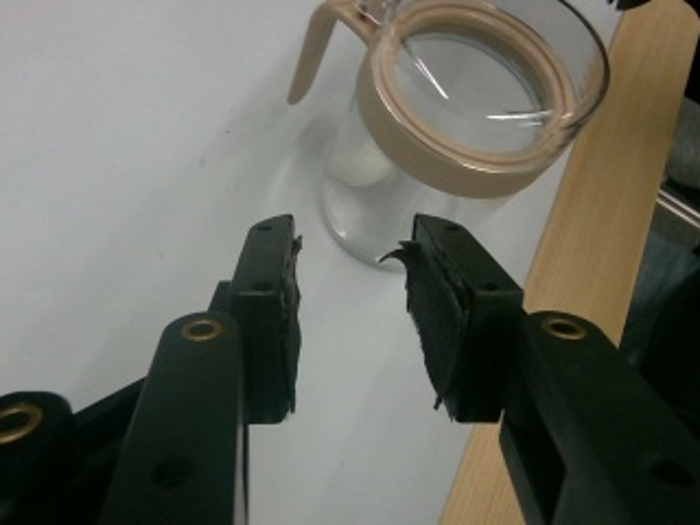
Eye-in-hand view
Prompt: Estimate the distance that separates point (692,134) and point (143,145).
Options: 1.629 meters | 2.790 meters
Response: 1.629 meters

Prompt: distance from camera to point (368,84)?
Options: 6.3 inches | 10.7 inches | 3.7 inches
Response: 6.3 inches

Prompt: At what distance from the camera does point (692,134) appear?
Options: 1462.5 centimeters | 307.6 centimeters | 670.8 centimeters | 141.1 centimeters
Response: 141.1 centimeters

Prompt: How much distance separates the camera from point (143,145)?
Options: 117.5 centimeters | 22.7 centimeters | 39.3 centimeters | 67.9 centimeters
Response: 22.7 centimeters

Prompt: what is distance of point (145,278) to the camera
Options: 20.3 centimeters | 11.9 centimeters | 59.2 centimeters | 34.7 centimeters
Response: 20.3 centimeters

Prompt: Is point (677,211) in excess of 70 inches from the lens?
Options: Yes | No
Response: No

